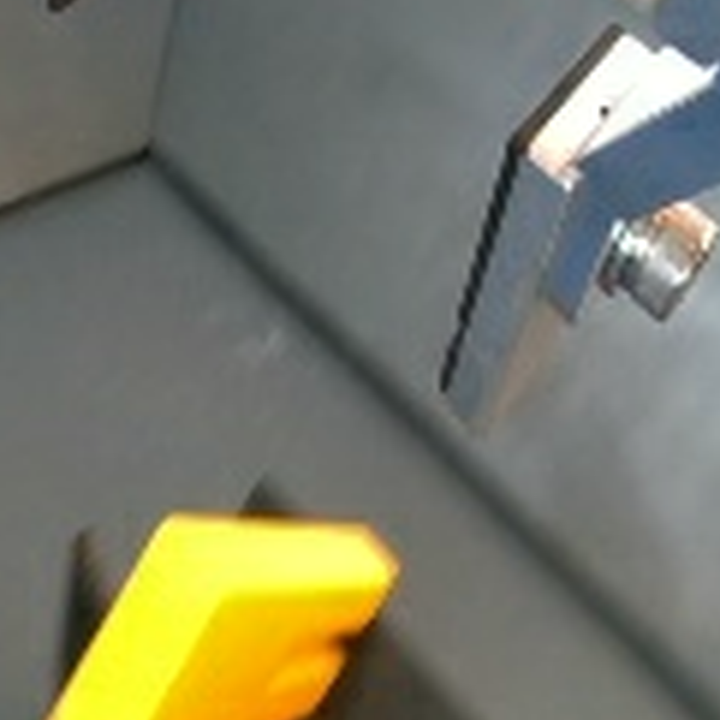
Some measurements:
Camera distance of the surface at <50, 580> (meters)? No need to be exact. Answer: ~0.36 meters
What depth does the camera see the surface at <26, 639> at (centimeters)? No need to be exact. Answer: ~34 centimeters
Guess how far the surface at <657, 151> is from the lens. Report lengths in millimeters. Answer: ~97 millimeters
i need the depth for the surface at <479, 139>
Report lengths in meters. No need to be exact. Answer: ~0.51 meters
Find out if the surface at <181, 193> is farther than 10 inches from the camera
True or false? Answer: True
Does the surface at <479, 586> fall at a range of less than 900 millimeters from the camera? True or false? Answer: True
